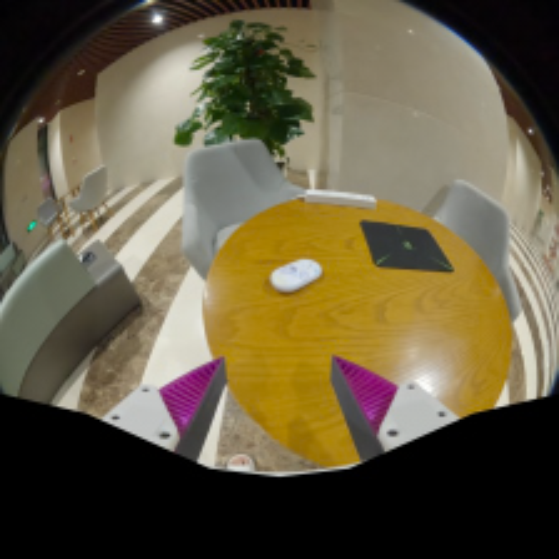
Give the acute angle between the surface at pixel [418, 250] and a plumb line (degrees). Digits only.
89

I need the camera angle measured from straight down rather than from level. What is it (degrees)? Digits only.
46

